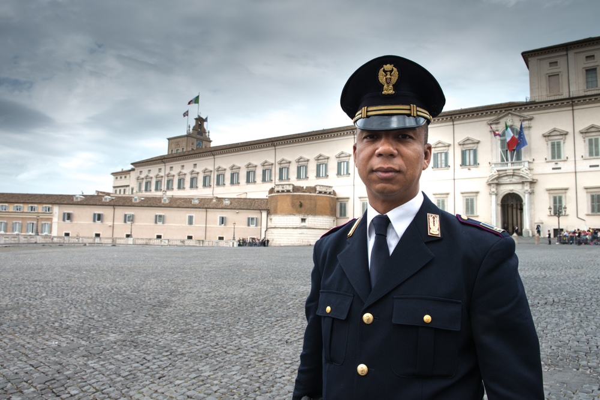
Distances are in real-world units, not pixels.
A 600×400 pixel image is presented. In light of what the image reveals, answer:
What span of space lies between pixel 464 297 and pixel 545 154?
33.5m

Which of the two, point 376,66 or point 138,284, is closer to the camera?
point 376,66

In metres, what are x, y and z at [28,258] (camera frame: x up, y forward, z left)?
(-2.33, 15.70, 10.86)

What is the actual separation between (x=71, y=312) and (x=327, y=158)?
118 feet

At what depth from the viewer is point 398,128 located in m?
1.43

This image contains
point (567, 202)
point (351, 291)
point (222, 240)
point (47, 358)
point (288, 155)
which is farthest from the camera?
point (288, 155)

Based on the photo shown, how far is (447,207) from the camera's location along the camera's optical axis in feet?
108

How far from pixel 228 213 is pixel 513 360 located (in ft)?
127

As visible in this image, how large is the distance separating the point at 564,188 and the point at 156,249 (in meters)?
29.0

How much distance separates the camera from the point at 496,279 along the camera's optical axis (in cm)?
129

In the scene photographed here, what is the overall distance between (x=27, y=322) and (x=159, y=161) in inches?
2089

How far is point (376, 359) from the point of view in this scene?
1.36 metres

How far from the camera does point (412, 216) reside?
4.92 feet

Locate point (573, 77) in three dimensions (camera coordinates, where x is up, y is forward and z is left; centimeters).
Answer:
(934, 2980, -2075)

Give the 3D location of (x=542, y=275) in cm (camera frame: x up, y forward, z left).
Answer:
(-183, 952, -587)

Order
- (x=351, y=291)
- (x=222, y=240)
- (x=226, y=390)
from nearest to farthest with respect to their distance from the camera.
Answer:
1. (x=351, y=291)
2. (x=226, y=390)
3. (x=222, y=240)

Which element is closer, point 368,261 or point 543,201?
point 368,261

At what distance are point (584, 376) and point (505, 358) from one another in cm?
313

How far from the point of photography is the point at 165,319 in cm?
549

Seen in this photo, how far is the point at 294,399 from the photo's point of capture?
1628mm

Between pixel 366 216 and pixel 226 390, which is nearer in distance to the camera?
pixel 366 216

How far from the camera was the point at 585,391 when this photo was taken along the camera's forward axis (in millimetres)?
3168

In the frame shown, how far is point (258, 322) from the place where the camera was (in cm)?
538
